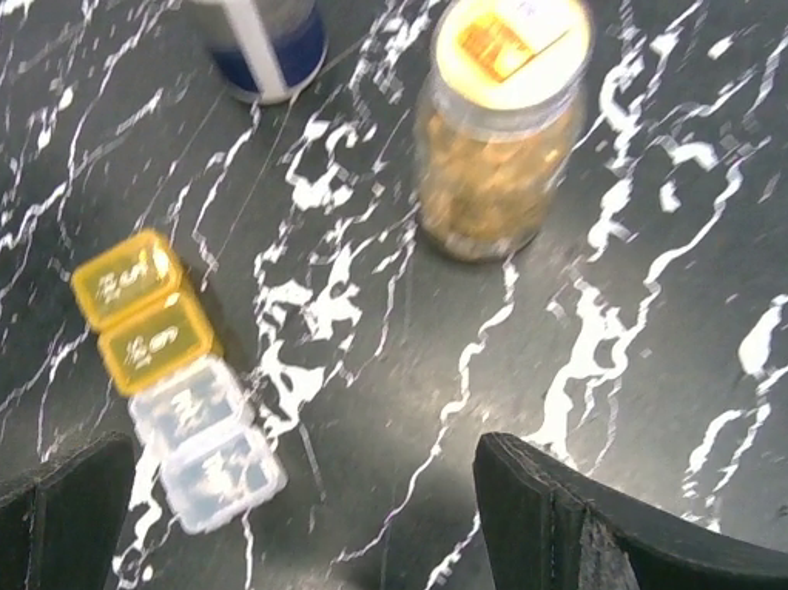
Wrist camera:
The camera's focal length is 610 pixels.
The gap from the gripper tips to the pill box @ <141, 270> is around 125 mm.
